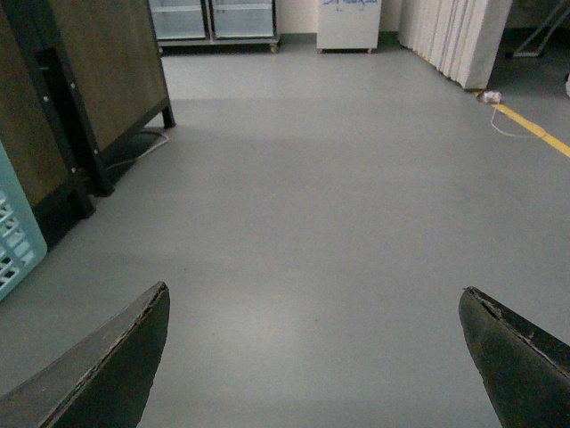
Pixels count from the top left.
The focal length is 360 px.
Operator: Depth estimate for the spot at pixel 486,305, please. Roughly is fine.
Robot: ~9 centimeters.
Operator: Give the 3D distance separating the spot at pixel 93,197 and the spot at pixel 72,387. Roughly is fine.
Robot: ~127 centimeters.
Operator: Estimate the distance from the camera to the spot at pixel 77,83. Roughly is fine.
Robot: ~100 centimeters.
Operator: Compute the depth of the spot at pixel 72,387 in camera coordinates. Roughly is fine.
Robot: ~6 centimeters.
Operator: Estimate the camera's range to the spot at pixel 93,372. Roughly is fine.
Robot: ~7 centimeters.
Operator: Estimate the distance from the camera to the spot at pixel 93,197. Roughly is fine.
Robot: ~117 centimeters.
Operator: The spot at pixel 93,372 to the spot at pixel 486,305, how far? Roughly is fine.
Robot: ~9 centimeters.
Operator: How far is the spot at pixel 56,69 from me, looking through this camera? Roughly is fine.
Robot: ~94 centimeters.
